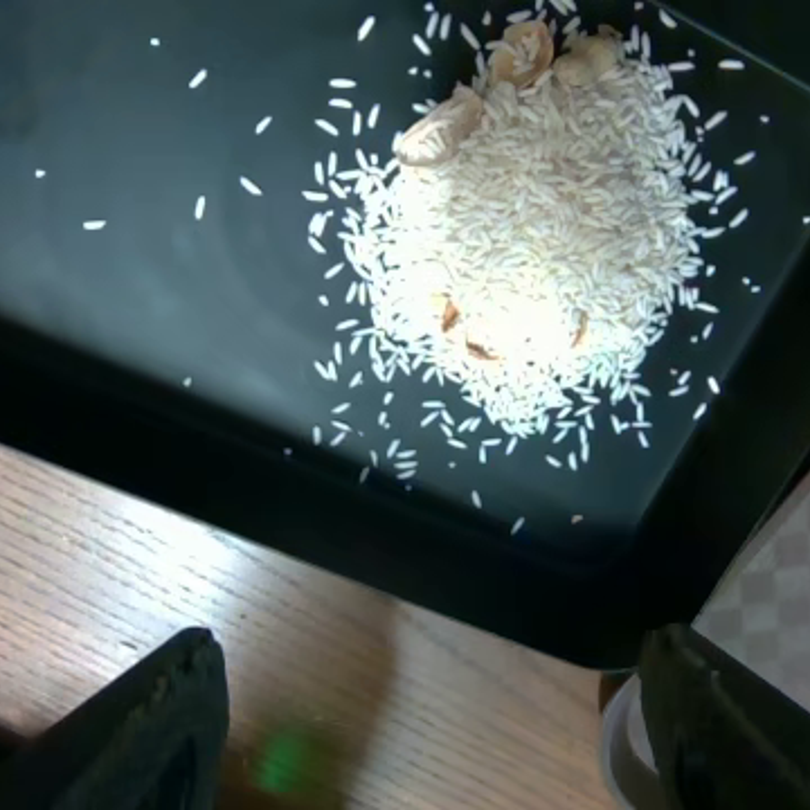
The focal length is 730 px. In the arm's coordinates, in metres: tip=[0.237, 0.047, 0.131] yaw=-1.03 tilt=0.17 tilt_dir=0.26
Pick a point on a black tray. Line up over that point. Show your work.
Black tray: at (25, 325)
Spot straight below the gripper: (405, 383)
Error right in the picture: about -0.115 m
Error up in the picture: about 0.018 m
Picture right, in the arm's axes = (cos(yaw), sin(yaw)) = (cos(-1.03), sin(-1.03)) = (0.515, -0.857)
Picture up, in the arm's axes = (-sin(yaw), cos(yaw)) = (0.857, 0.515)
Move = error right * picture right + error up * picture up = -0.115 * (0.515, -0.857) + 0.018 * (0.857, 0.515) = (-0.044, 0.108) m
Target = tip + move = (0.237, 0.047) + (-0.044, 0.108) = (0.193, 0.155) m
Distance to move = sqrt((-0.044)^2 + 0.108^2) = 0.117 m
Lined up before moving (within 0.02 m)? 0.117 >= 0.02, so no
